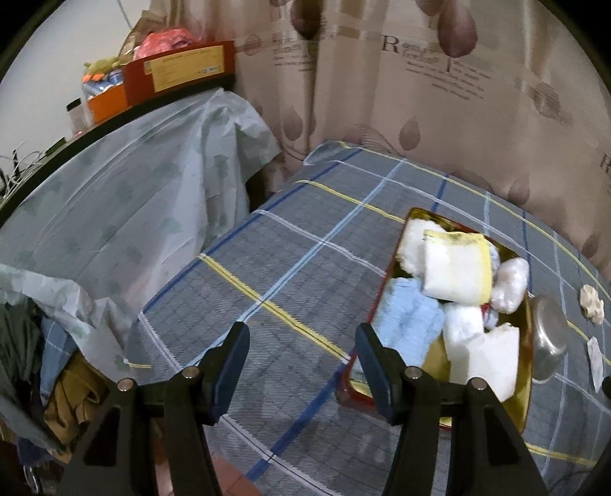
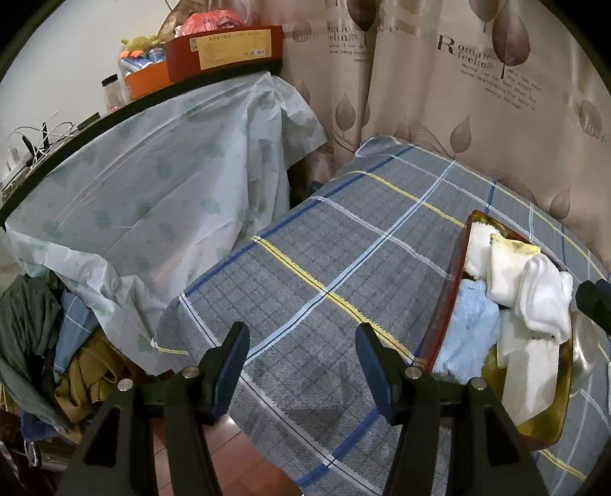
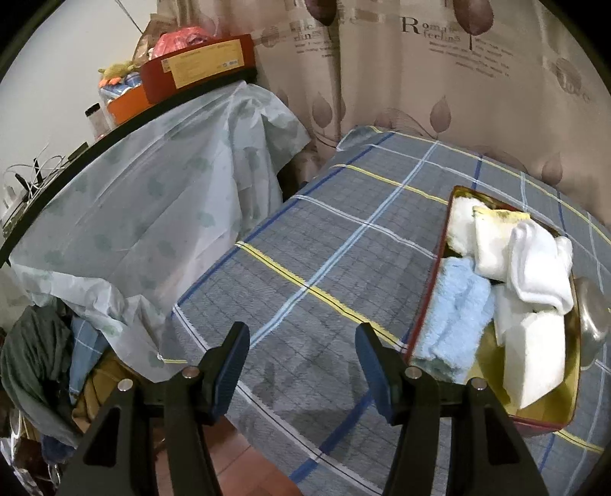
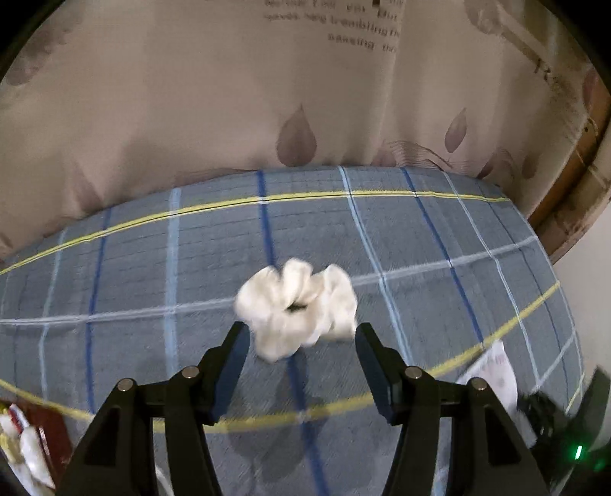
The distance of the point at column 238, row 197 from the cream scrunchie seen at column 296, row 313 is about 0.15 metres.
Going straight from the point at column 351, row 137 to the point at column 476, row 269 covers 0.23 metres.
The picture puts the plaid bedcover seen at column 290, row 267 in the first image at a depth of 0.26 metres.
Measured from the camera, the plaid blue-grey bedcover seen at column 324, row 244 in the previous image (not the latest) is 0.25 metres away.
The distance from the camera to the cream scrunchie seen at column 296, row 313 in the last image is 0.17 metres.
